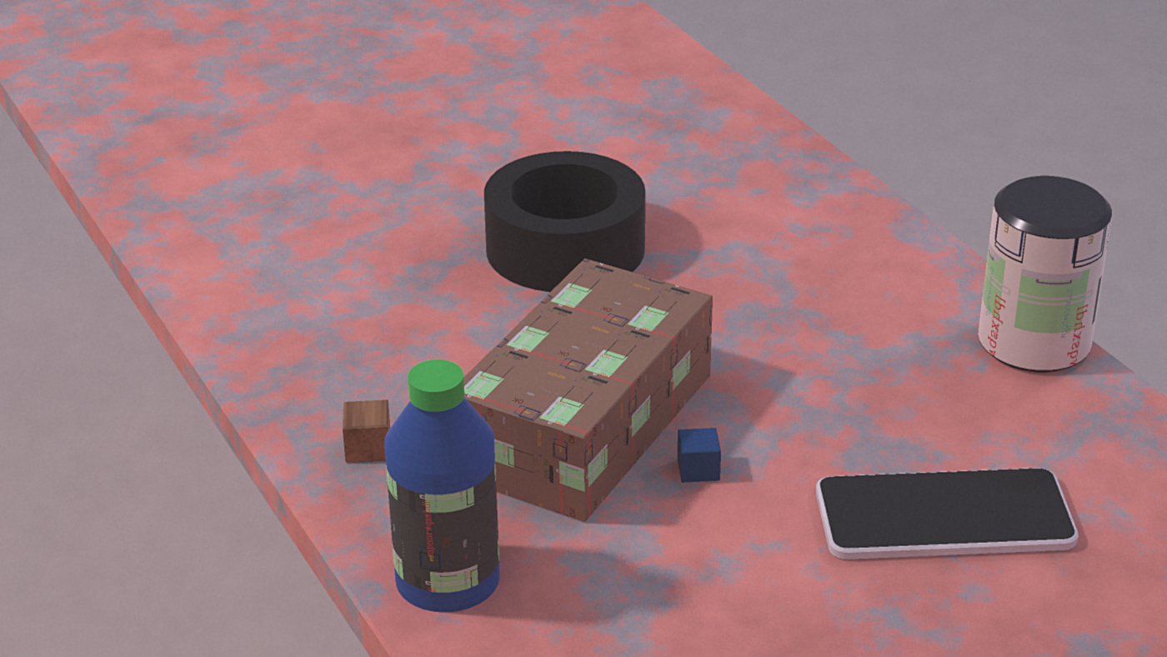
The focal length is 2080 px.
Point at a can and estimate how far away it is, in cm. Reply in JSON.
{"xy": [1044, 273], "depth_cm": 131.3}
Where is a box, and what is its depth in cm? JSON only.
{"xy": [590, 383], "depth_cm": 124.5}
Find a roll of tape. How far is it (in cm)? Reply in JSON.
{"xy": [563, 196], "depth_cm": 150.9}
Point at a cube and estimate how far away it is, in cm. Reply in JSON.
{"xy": [698, 454], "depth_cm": 125.6}
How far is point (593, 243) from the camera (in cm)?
142.4
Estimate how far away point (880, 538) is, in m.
1.211
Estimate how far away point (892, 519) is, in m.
1.225
